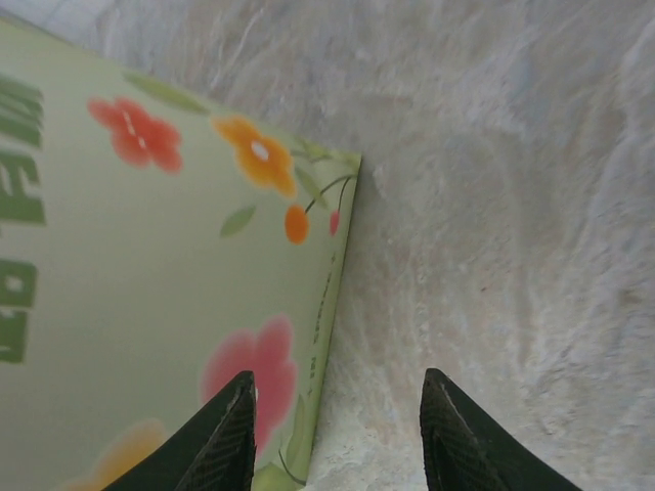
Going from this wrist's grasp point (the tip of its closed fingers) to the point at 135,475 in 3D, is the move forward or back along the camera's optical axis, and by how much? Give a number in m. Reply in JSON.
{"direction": "back", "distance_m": 0.040}

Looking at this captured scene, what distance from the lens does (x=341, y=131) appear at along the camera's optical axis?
26.7cm

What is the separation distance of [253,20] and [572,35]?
26.6 cm

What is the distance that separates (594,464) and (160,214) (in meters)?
0.19

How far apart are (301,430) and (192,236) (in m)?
0.14

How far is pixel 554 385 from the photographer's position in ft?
0.56

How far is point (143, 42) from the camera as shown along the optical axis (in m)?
0.49

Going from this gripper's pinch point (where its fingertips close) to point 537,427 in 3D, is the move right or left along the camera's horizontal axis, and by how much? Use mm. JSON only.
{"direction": "right", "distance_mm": 87}

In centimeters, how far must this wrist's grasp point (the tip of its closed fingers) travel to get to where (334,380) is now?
15.1

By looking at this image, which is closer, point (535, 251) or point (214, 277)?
point (214, 277)

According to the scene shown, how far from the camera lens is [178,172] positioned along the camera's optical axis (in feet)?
0.41

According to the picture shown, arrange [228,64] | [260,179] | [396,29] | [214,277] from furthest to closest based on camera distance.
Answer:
[228,64]
[396,29]
[260,179]
[214,277]

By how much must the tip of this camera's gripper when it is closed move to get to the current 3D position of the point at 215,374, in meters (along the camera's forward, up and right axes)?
(0.043, -0.010, -0.042)

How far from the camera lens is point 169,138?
0.418 feet

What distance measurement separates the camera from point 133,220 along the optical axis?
0.11 metres

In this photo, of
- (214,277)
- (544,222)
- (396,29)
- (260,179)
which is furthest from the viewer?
(396,29)

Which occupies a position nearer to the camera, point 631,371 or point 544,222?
point 631,371

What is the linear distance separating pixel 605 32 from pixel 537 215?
8.7cm

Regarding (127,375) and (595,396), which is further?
(595,396)

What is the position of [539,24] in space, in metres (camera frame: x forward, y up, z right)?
(0.197, 0.110, 0.104)

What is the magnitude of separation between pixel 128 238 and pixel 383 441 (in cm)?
17.1

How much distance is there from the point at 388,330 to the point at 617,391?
10.5 cm

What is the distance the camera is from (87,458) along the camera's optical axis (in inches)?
4.03

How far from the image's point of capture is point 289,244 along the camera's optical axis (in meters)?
0.17

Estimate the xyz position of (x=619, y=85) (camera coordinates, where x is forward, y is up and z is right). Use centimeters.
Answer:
(17.1, 7.0, 12.5)

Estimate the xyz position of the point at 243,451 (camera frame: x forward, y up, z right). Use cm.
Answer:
(8.3, -4.3, -1.9)

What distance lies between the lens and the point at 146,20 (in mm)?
501
